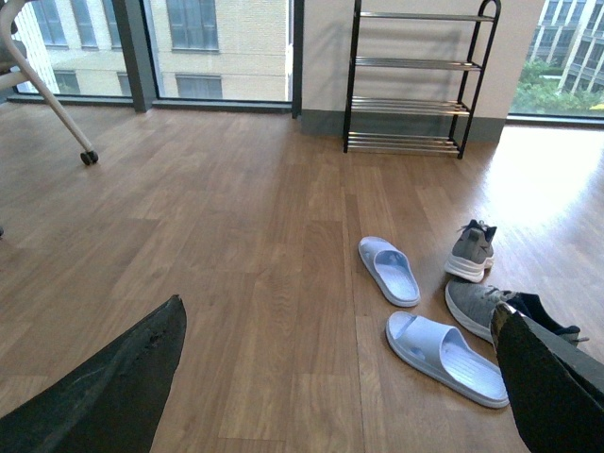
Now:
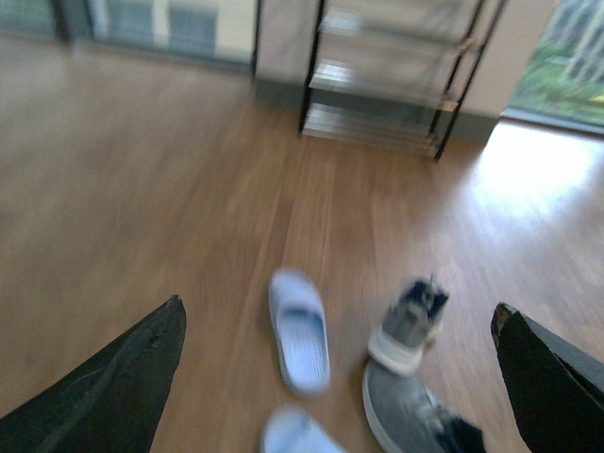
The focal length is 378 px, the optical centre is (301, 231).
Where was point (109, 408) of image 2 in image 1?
on the gripper
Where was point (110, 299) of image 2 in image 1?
hidden
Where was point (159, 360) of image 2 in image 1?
on the gripper
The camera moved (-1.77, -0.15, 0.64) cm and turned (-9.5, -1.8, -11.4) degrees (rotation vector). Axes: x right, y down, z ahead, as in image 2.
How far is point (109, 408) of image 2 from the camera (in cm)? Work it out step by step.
Same point in image 1: it moves with the camera, so can't triangulate
Estimated depth ≈ 7.0 cm
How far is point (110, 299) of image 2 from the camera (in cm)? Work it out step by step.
Same point in image 1: hidden, so can't triangulate
Estimated depth ≈ 64.9 cm
